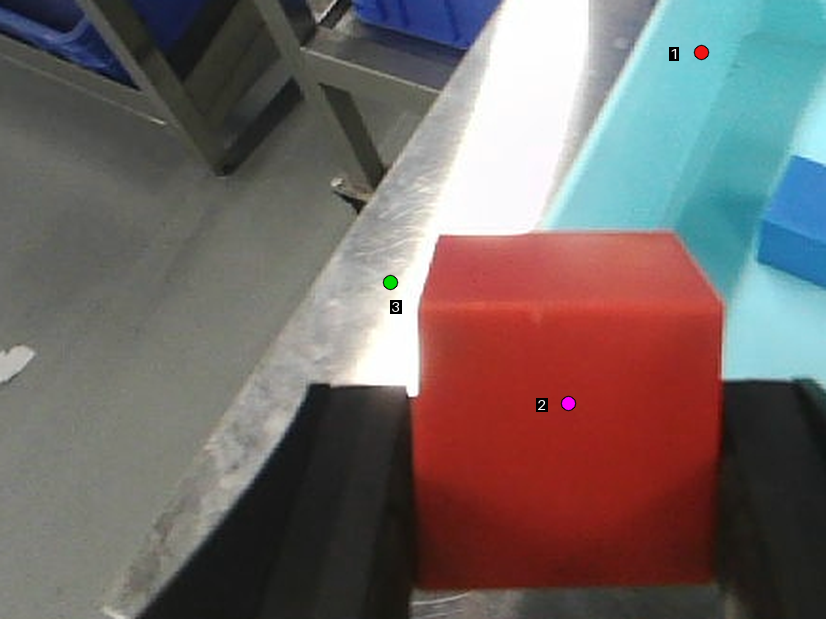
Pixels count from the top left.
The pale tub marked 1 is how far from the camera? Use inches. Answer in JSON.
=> {"answer_in": 15.7}
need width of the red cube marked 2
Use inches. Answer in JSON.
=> {"answer_in": 1.3}
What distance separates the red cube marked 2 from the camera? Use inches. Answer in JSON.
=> {"answer_in": 4.0}
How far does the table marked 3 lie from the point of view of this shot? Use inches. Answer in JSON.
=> {"answer_in": 15.4}
